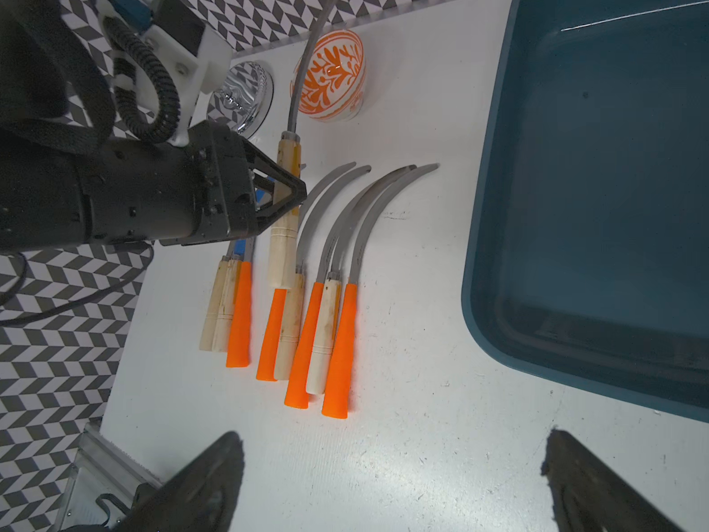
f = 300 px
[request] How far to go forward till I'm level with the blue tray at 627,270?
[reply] Approx. 16.6cm.
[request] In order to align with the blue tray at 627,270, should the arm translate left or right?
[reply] Right.
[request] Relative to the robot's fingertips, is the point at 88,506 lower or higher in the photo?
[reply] Lower.
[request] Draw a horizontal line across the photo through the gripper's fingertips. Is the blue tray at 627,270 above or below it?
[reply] Above.
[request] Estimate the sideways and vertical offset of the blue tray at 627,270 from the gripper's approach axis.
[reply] Right 21.2cm, then down 2.6cm.
